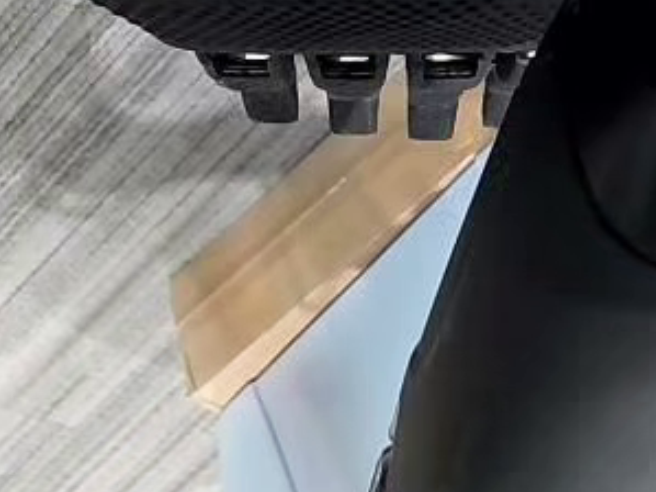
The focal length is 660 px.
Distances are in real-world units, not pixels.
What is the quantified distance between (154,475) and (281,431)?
439 millimetres

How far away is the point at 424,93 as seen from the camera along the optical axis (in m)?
0.165

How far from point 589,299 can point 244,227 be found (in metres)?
0.684

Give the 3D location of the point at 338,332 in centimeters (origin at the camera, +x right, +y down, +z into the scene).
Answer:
(1.2, 7.6, 60.3)

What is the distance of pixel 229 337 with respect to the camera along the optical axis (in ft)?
2.189

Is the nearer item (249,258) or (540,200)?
(540,200)

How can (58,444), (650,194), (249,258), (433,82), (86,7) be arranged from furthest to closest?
(58,444), (249,258), (86,7), (433,82), (650,194)

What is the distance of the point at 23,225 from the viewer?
69.3cm

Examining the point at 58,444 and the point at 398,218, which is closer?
the point at 398,218

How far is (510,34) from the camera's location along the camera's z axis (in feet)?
0.298

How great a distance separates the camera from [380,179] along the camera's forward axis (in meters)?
0.640

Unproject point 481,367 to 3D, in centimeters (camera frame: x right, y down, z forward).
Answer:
(1.7, 1.3, 7.4)

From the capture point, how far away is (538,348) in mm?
68

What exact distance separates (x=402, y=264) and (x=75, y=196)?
0.336 m

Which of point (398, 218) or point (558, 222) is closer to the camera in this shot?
point (558, 222)

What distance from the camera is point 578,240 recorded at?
0.200 feet

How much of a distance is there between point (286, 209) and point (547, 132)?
25.59 inches

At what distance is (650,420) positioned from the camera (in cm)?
6.6

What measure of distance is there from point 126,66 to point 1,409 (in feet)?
1.443

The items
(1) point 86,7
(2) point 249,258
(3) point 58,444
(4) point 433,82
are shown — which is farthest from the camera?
(3) point 58,444

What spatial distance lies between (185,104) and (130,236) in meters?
0.160

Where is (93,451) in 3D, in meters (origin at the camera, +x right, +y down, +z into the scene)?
(-0.289, 0.253, 0.905)

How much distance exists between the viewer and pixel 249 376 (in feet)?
2.154
